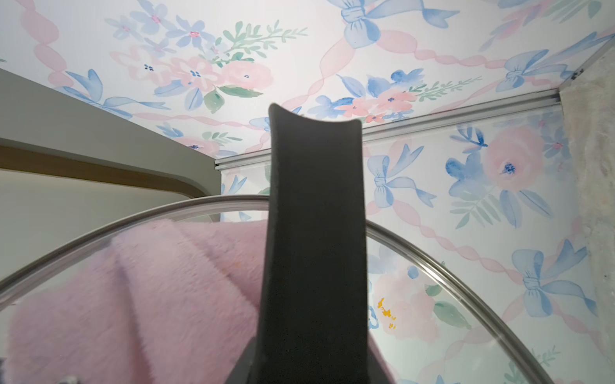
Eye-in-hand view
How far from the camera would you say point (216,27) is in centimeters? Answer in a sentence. Relative to the camera, point (216,27) sits at a depth of 39.1 cm.
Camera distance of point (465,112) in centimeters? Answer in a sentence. From the lens, point (465,112) is about 65.8 cm away.
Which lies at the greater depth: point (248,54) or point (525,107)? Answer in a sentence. Looking at point (248,54) and point (525,107), the one further back is point (525,107).
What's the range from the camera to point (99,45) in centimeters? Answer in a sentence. Point (99,45) appears at a camera distance of 41.7 cm.
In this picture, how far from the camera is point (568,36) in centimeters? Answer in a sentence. From where the picture was taken, point (568,36) is about 43.1 cm away.
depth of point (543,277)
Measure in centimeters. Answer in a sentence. The camera is separated from point (543,277) by 58.2 cm.
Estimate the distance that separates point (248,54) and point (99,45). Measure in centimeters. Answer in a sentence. From point (248,54) to point (99,45) it is 22.2 cm.
